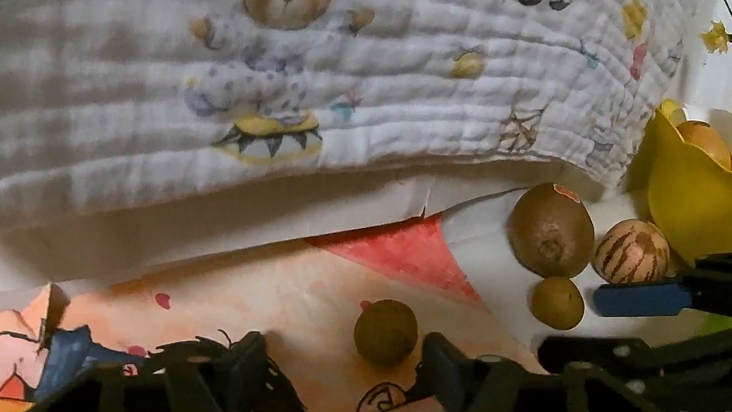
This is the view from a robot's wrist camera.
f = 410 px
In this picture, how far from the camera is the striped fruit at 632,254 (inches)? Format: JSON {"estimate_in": 8.2}
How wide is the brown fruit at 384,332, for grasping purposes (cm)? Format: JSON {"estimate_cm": 2.7}
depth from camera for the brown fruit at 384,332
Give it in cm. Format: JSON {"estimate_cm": 16.4}
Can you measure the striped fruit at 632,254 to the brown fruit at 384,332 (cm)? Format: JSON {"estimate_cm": 17.0}
